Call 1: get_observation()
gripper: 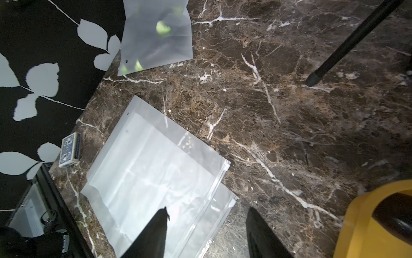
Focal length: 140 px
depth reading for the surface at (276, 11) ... 31.3 centimeters
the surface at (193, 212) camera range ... 26.5 centimeters
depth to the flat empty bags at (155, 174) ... 31.8 centimeters
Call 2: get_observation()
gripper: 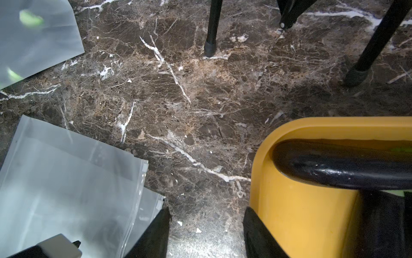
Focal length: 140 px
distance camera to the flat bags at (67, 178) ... 25.9 centimeters
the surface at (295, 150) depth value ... 15.4 centimeters
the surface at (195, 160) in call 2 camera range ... 21.5 centimeters
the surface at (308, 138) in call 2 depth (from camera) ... 15.4 centimeters
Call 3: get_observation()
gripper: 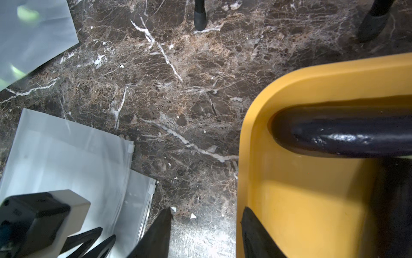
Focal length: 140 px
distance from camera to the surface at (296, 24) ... 17.9 centimeters
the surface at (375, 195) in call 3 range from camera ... 13.2 centimeters
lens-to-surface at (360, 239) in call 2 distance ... 14.8 centimeters
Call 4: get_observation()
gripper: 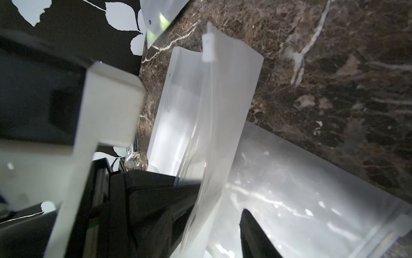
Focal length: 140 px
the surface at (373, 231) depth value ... 10.0 centimeters
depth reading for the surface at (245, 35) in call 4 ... 18.5 centimeters
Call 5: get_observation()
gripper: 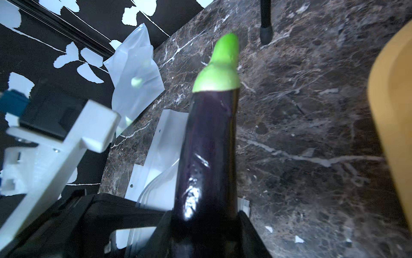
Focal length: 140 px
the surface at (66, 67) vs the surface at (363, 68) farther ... The surface at (66, 67)
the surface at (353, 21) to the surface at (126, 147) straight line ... 54.0 centimeters
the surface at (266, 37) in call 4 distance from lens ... 16.3 centimeters
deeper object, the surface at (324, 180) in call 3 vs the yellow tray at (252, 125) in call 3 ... The surface at (324, 180) in call 3
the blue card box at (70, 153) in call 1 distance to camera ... 42.6 centimeters
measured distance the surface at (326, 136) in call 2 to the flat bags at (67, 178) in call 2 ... 39.5 centimeters
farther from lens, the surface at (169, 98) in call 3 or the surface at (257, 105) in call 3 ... The surface at (169, 98) in call 3
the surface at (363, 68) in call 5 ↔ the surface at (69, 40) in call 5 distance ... 82.3 centimeters
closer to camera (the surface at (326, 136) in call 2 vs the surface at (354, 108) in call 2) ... The surface at (326, 136) in call 2
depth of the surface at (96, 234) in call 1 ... 33.6 centimeters
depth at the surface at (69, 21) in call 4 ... 38.0 centimeters
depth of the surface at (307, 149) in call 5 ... 15.9 centimeters
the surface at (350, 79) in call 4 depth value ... 11.3 centimeters
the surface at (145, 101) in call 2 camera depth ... 25.0 centimeters
